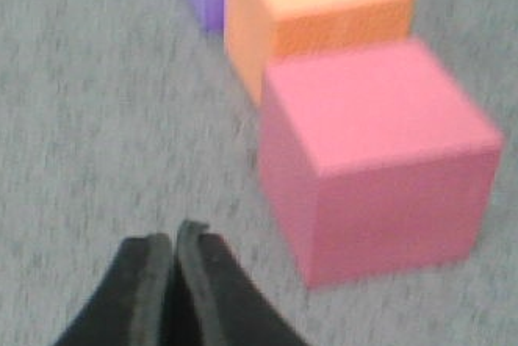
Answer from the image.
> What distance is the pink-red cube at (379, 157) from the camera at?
Its depth is about 23.1 centimeters.
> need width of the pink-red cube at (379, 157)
It's about 8.8 centimeters across.
